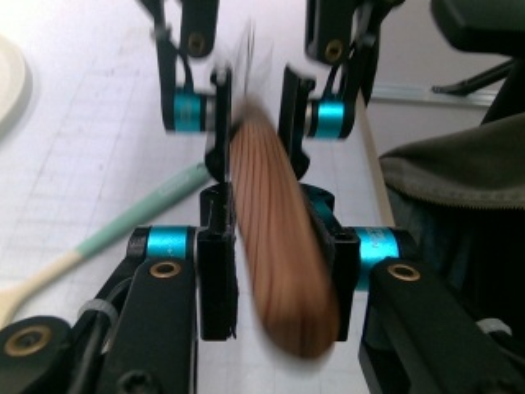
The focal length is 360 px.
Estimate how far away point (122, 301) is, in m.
0.074
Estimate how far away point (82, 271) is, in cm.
21.5
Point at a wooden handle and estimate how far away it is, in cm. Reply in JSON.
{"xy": [296, 302], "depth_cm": 6.7}
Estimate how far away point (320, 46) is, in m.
0.111
